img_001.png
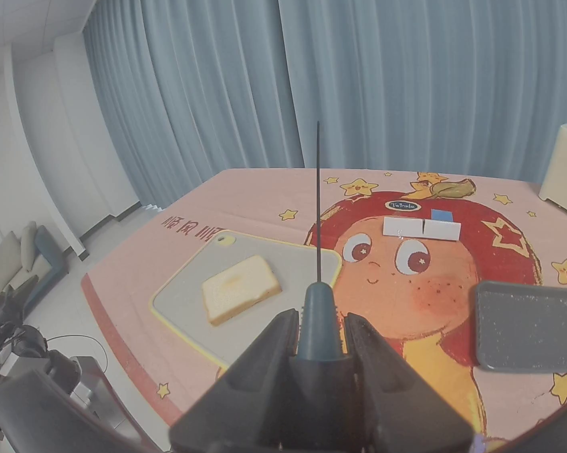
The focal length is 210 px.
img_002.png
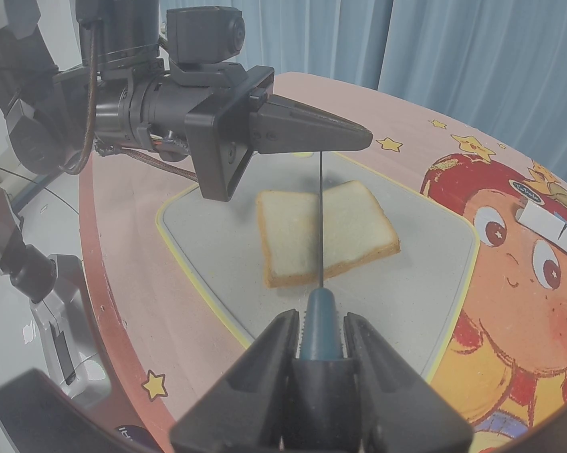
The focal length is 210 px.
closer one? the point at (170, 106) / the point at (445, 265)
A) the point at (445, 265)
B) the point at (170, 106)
B
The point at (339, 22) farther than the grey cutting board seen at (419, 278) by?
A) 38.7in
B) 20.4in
B
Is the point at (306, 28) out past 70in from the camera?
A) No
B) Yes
A
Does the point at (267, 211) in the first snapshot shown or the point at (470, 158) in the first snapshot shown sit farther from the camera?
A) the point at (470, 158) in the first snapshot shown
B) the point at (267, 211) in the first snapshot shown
A
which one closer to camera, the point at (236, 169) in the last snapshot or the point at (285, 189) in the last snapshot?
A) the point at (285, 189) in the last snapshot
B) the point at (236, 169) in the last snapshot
B
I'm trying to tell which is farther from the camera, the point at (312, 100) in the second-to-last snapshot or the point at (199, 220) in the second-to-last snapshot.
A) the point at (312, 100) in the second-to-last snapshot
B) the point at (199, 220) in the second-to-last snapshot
A
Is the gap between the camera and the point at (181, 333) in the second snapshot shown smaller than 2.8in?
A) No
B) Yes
A
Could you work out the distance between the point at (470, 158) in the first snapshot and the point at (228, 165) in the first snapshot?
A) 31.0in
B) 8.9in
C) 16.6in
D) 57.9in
D
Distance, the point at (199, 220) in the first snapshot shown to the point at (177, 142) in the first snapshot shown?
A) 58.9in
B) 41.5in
A
